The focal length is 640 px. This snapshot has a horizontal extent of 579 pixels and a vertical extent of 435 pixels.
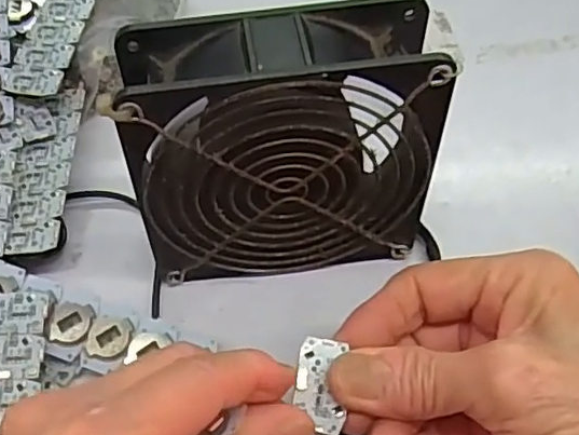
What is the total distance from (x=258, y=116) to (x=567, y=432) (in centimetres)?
13.1

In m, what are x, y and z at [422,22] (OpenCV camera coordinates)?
(0.050, -0.074, 0.246)

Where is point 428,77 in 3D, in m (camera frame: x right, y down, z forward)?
(0.047, -0.047, 0.220)

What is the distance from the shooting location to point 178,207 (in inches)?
9.95

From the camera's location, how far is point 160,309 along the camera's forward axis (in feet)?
0.948

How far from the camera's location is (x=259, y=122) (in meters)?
0.223

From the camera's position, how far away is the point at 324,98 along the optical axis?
0.719 ft

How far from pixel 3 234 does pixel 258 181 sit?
12.5 cm

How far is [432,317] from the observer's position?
0.757 feet

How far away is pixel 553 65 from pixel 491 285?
0.757 feet

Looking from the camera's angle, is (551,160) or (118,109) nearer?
(118,109)

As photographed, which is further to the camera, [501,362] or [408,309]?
[408,309]

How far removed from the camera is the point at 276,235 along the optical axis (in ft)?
0.914

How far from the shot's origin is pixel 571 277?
0.215 m

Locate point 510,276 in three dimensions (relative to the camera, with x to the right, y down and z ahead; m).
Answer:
(0.071, 0.019, 0.217)

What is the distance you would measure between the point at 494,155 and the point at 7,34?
0.271 metres

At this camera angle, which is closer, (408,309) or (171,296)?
(408,309)

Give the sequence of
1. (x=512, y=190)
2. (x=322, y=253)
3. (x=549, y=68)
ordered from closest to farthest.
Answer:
(x=322, y=253) < (x=512, y=190) < (x=549, y=68)

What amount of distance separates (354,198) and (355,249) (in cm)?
3.7

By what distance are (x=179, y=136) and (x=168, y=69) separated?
0.102 ft

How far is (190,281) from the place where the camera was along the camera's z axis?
0.301 metres

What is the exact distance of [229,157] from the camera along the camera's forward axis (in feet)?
0.773

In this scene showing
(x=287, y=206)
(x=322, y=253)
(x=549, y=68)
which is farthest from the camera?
(x=549, y=68)
